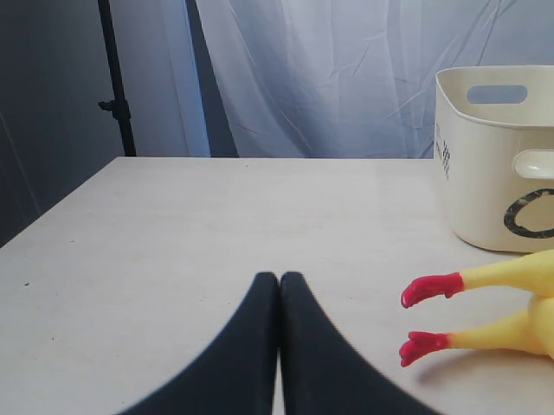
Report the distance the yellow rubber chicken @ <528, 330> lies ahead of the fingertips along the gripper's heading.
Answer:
6 in.
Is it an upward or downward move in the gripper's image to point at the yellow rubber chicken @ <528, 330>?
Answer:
Down.
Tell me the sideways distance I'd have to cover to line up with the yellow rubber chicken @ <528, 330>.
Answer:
Right: 7 in.
